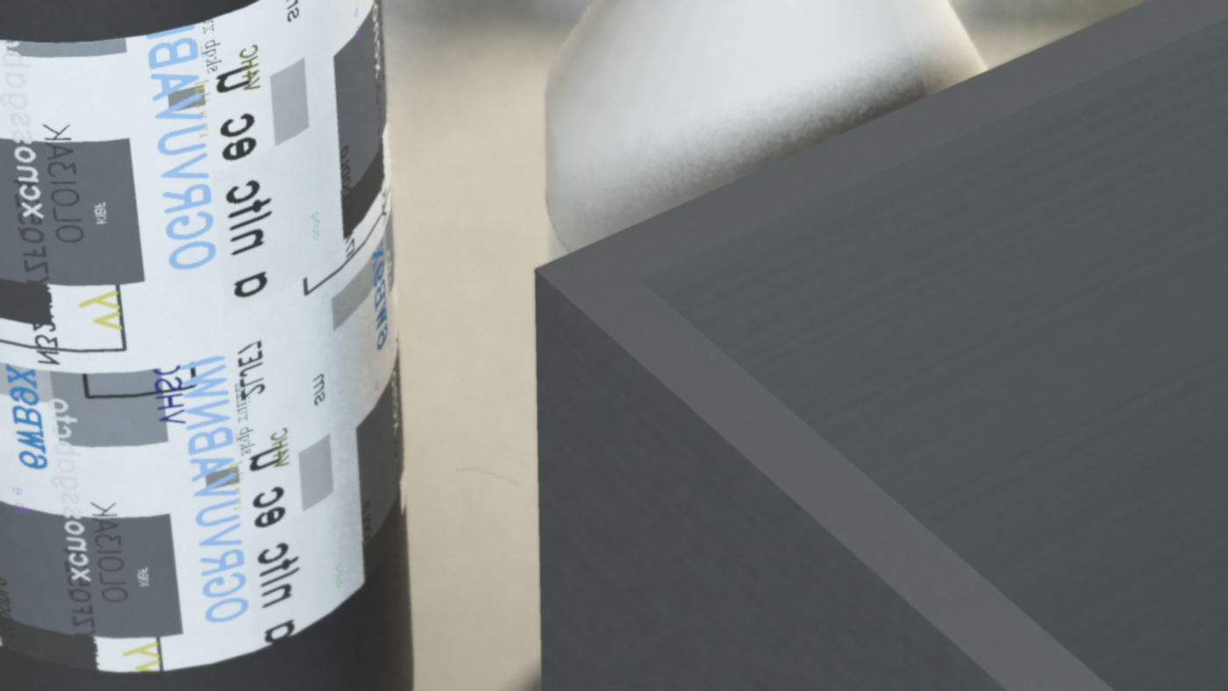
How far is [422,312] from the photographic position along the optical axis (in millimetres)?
630

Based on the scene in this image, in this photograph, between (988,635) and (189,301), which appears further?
(189,301)

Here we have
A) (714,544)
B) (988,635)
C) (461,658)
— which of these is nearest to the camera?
(988,635)

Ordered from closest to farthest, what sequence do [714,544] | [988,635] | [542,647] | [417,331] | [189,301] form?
1. [988,635]
2. [714,544]
3. [542,647]
4. [189,301]
5. [417,331]

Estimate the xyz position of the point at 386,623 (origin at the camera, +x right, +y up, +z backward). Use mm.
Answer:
(-35, -42, -530)

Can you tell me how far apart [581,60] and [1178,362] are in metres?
0.09

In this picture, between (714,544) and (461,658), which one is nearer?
(714,544)

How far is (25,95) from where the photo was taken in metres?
0.44

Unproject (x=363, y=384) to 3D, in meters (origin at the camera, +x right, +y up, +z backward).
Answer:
(-0.036, -0.006, -0.497)

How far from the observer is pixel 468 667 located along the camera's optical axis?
0.56 meters

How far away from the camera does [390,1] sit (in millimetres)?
707

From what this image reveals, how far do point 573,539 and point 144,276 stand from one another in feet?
0.32

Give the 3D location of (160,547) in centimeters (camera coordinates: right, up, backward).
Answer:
(-6.4, -2.8, -48.8)

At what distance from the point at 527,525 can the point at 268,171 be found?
143mm

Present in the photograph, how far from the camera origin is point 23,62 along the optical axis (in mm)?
435

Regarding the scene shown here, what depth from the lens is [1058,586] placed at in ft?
1.47

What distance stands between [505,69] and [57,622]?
22.0 centimetres

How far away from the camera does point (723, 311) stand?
1.234ft

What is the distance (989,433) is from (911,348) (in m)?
0.02

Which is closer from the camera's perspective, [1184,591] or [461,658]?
[1184,591]

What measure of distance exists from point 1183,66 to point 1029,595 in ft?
0.25

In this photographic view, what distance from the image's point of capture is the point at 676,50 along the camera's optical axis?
1.494 feet

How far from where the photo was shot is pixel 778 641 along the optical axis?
353 millimetres
